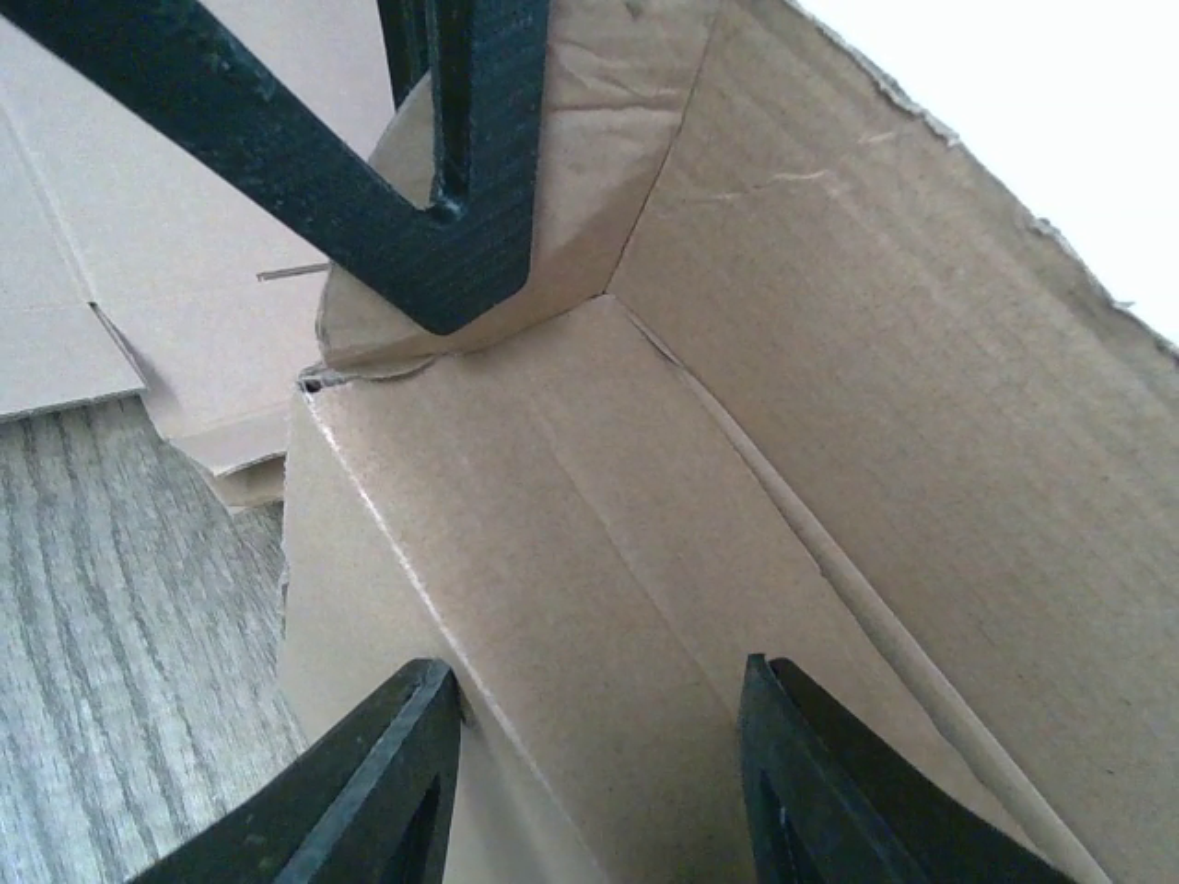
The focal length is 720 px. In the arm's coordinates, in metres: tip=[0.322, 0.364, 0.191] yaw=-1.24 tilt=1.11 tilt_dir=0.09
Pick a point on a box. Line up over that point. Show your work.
Box: pixel (833, 422)
Spot straight below the gripper: (597, 701)
Error right in the picture ≈ 0.019 m
Error up in the picture ≈ 0.031 m
Picture right, in the arm's axes = (cos(yaw), sin(yaw)) = (cos(-1.24), sin(-1.24)) = (0.325, -0.946)
Picture up, in the arm's axes = (-sin(yaw), cos(yaw)) = (0.946, 0.325)
Move = error right × picture right + error up × picture up = 0.019 × (0.325, -0.946) + 0.031 × (0.946, 0.325) = (0.036, -0.008) m
Goal = tip + move = (0.322, 0.364) + (0.036, -0.008) = (0.358, 0.356) m
Distance to move = √(0.036² + (-0.008)²) = 0.037 m
Lined up before the move (within 0.02 m)? 0.037 ≥ 0.02, so no
